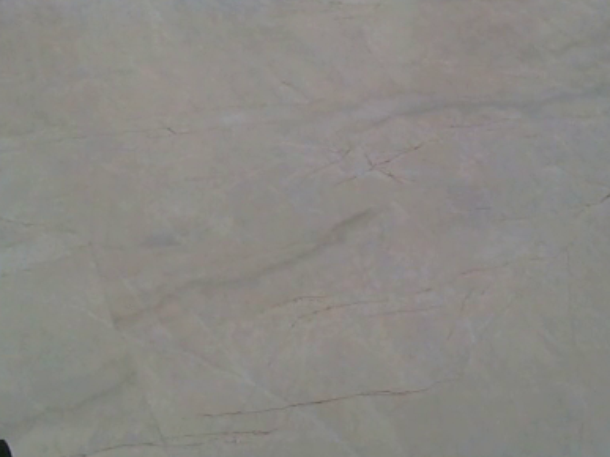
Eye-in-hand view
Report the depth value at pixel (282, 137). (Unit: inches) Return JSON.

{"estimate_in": 10.0}

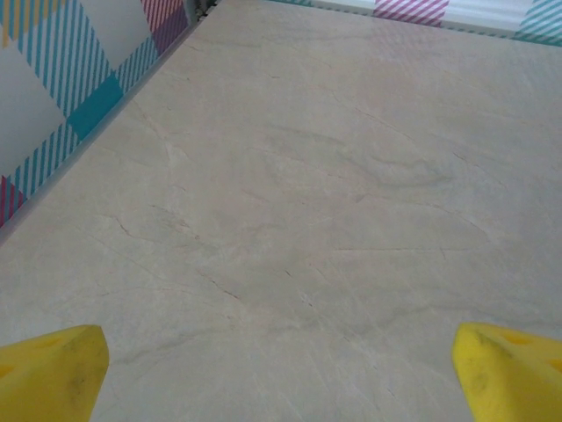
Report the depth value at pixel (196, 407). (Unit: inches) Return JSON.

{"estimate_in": 8.1}

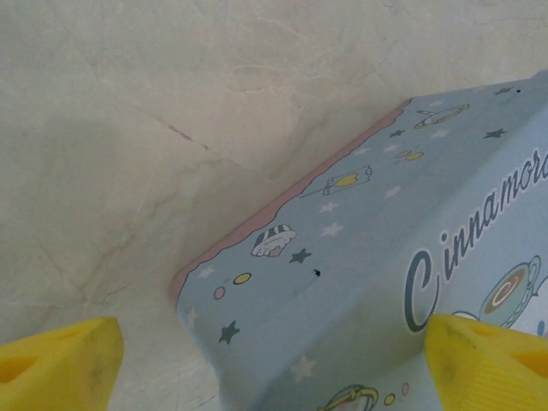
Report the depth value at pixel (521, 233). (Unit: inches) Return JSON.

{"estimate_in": 4.1}

